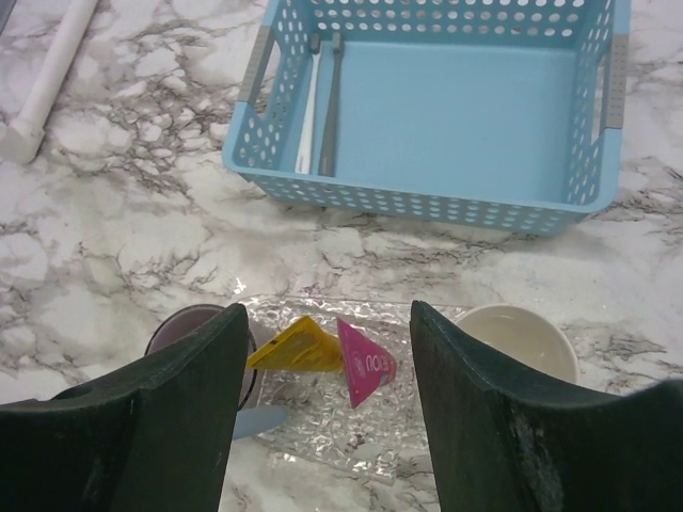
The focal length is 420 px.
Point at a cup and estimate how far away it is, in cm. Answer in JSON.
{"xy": [513, 330], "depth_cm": 26.2}
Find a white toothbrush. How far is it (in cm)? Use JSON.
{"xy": [304, 155], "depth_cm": 41.6}
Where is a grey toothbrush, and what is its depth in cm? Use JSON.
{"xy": [333, 112], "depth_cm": 42.6}
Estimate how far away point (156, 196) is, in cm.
44.9
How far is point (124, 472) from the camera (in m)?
0.066
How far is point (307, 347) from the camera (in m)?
0.255
